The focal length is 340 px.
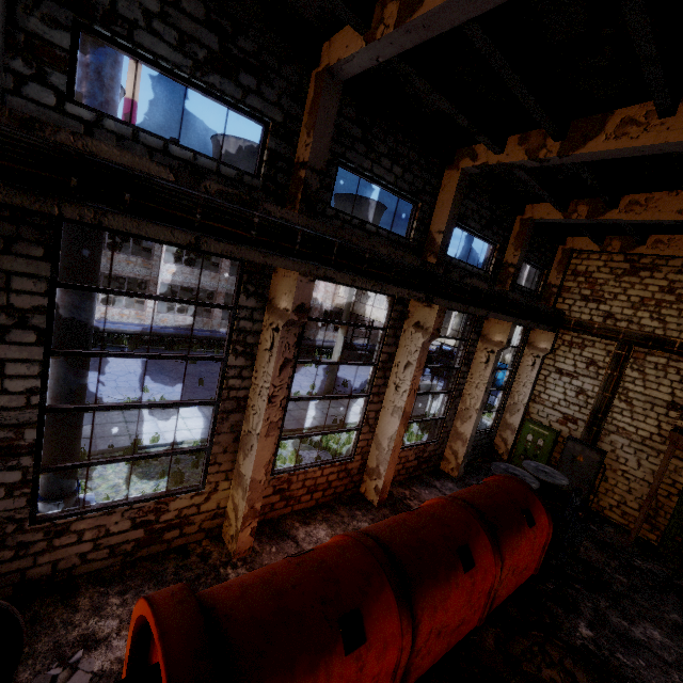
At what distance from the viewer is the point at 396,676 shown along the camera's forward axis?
207 inches

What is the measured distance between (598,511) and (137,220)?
59.1 ft

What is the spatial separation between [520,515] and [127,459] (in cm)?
893

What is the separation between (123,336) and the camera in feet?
74.4

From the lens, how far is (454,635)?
6582 millimetres

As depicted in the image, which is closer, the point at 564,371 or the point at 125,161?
the point at 125,161

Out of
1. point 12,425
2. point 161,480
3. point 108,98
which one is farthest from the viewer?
point 161,480

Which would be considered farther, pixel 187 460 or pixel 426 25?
pixel 187 460

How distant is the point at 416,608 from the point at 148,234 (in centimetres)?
707

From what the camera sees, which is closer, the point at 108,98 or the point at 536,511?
the point at 108,98

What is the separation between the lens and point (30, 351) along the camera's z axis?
5.11 m

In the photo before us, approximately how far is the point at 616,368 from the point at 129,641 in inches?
654

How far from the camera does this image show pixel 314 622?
456 centimetres

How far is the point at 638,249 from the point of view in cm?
1297

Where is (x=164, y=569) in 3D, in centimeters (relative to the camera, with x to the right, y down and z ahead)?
(-361, 466, 699)

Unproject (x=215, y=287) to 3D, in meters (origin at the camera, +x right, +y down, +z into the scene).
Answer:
(-9.52, -4.06, 25.72)

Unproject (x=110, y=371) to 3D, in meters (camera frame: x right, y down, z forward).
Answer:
(-11.50, 1.51, 17.00)

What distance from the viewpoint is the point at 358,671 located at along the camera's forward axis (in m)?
4.65

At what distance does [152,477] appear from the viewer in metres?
10.2

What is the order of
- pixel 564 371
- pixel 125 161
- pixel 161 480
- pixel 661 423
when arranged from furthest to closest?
pixel 564 371 → pixel 661 423 → pixel 161 480 → pixel 125 161

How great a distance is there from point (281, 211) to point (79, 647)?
773 centimetres

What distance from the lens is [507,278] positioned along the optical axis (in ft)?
40.7

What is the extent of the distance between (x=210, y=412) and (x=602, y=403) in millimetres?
16422
